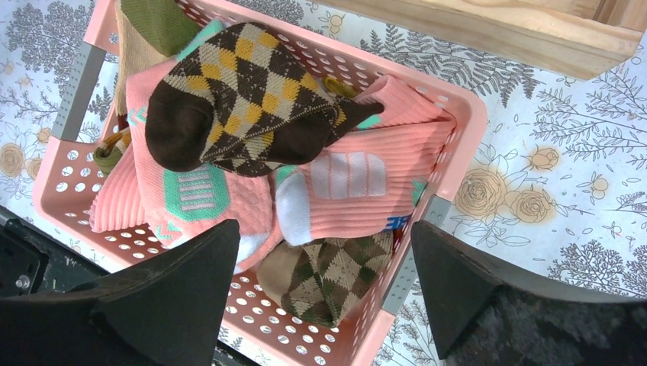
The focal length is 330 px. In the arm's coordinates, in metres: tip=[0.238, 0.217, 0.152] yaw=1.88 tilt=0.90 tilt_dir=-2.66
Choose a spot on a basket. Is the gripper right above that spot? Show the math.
Basket: pixel (300, 343)
Spot straight below the gripper: (353, 213)
Error right in the image ≈ -0.038 m
Error up in the image ≈ -0.094 m
Image right, in the arm's axes = (cos(yaw), sin(yaw)) = (cos(1.88), sin(1.88)) = (-0.304, 0.953)
Image up, in the arm's axes = (-sin(yaw), cos(yaw)) = (-0.953, -0.304)
Move = error right × image right + error up × image up = -0.038 × (-0.304, 0.953) + (-0.094) × (-0.953, -0.304) = (0.101, -0.008) m
New position = tip + move = (0.238, 0.217) + (0.101, -0.008) = (0.339, 0.209) m
Distance to move = √(0.101² + (-0.008)²) = 0.101 m
Lined up (within 0.02 m)? 0.101 ≥ 0.02, so no
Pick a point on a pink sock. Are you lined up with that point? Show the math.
Pink sock: pixel (346, 194)
Spot straight below the gripper: (353, 213)
Error right in the image ≈ -0.005 m
Error up in the image ≈ 0.013 m
Image right, in the arm's axes = (cos(yaw), sin(yaw)) = (cos(1.88), sin(1.88)) = (-0.304, 0.953)
Image up, in the arm's axes = (-sin(yaw), cos(yaw)) = (-0.953, -0.304)
Move = error right × image right + error up × image up = -0.005 × (-0.304, 0.953) + 0.013 × (-0.953, -0.304) = (-0.011, -0.009) m
New position = tip + move = (0.238, 0.217) + (-0.011, -0.009) = (0.227, 0.208) m
Distance to move = √((-0.011)² + (-0.009)²) = 0.014 m
Lined up (within 0.02 m)? 0.014 < 0.02, so yes
